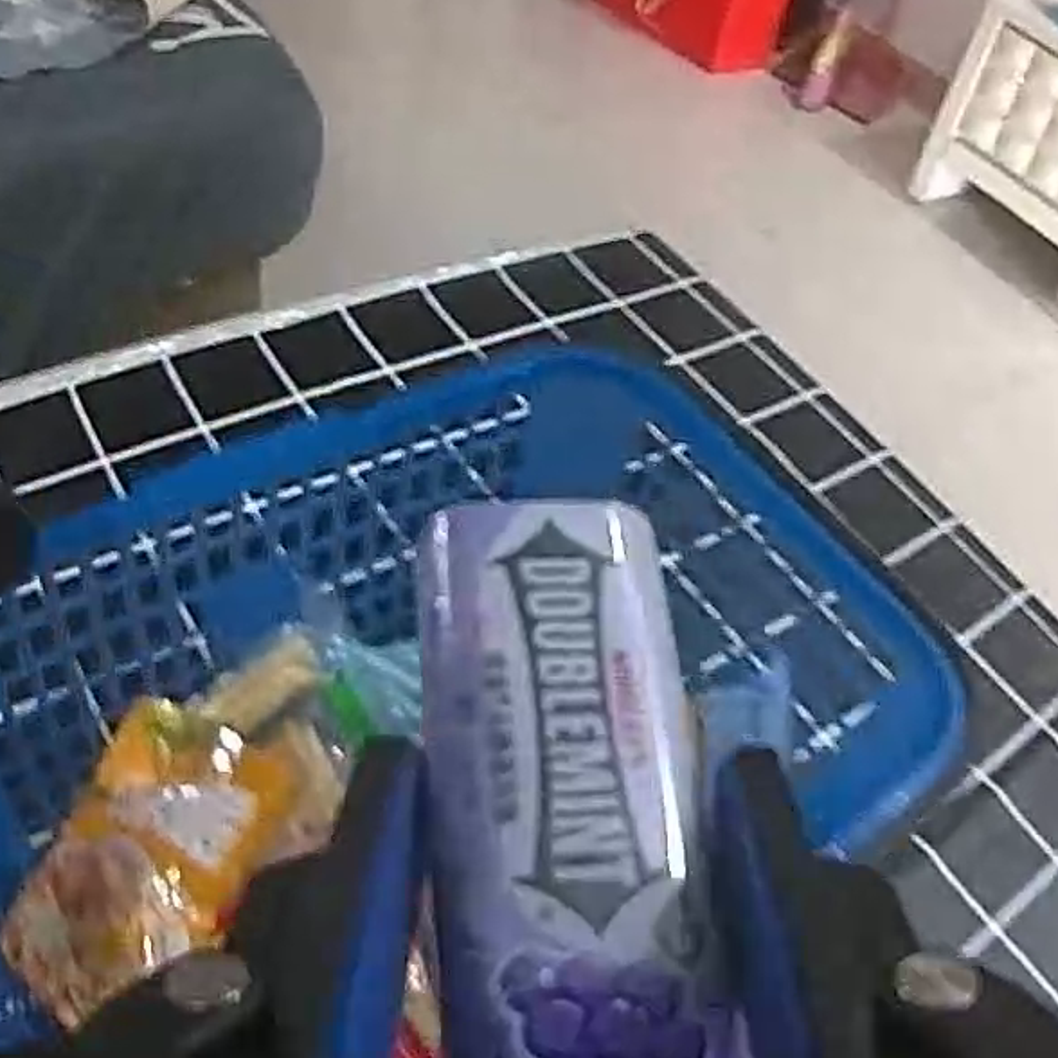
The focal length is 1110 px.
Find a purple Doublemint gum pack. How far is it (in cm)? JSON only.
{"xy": [587, 999], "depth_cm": 9.6}
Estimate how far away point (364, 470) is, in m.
0.313
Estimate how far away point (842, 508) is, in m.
0.508
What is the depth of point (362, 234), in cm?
135.7
